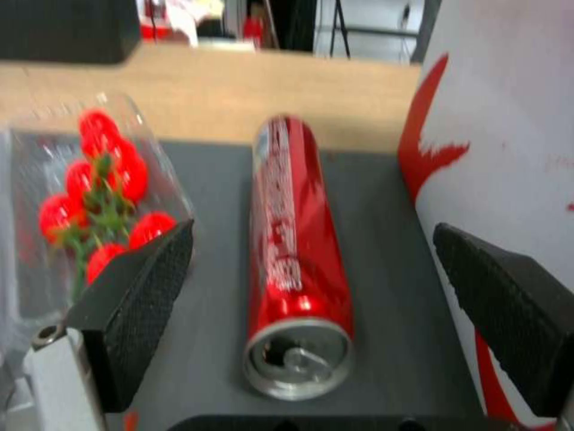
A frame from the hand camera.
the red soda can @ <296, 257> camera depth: 14.3 centimetres
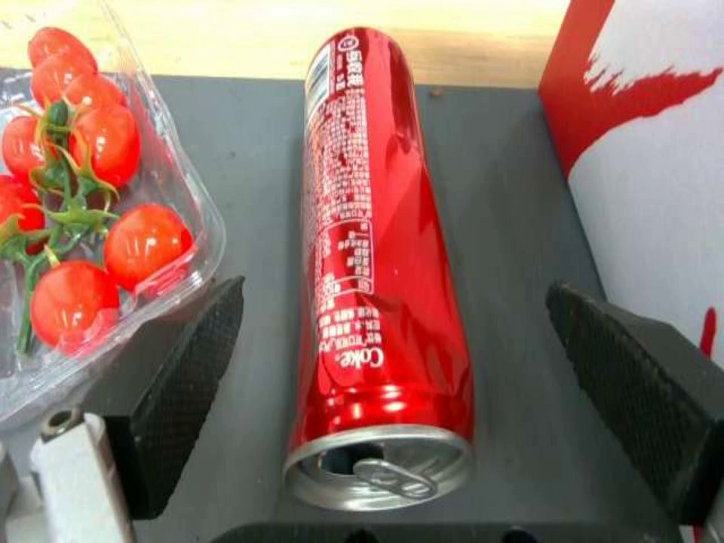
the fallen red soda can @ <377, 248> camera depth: 10.6 centimetres
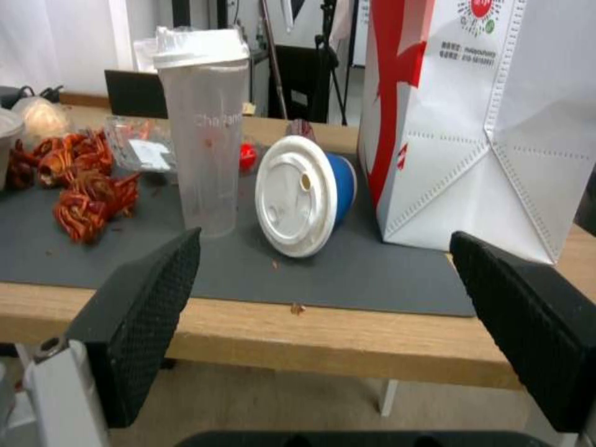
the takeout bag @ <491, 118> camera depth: 30.3 centimetres
